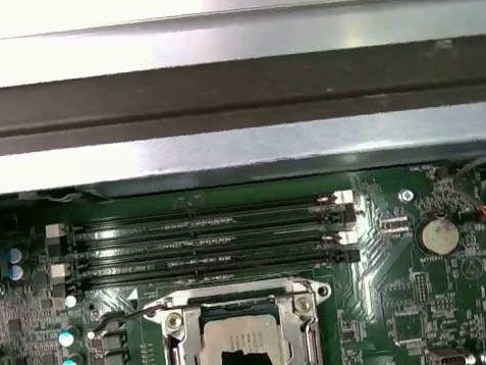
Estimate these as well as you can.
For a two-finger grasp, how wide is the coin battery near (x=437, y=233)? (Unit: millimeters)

Somewhere near 23 mm.

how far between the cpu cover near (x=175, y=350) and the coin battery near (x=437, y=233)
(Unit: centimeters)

Around 15.4 cm.

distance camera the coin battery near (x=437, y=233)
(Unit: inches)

That's 8.5 in.

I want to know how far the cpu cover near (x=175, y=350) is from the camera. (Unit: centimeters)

Close to 21.3 cm.

